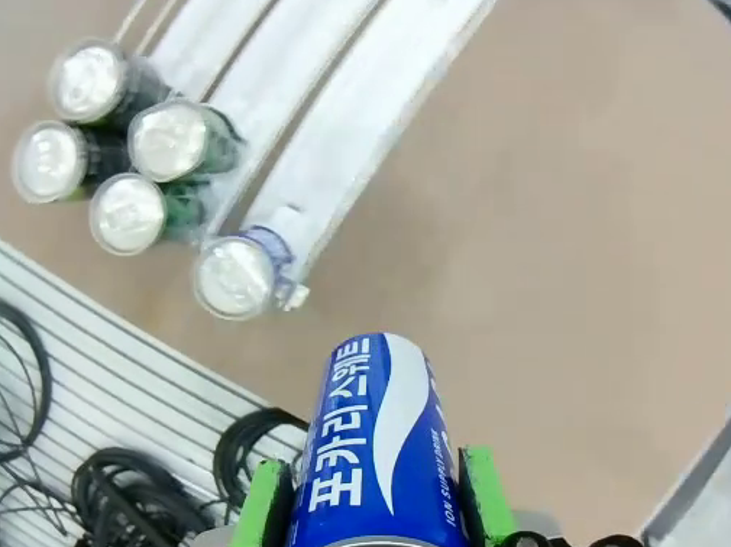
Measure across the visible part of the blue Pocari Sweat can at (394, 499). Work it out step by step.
Real size ≈ 4.4 cm
Edge pixels: (291, 521), (455, 487)
Size in pixels = √((455 - 291)² + (521 - 487)²) = 167 px
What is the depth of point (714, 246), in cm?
48.0
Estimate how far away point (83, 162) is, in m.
0.273
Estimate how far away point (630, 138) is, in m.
0.438
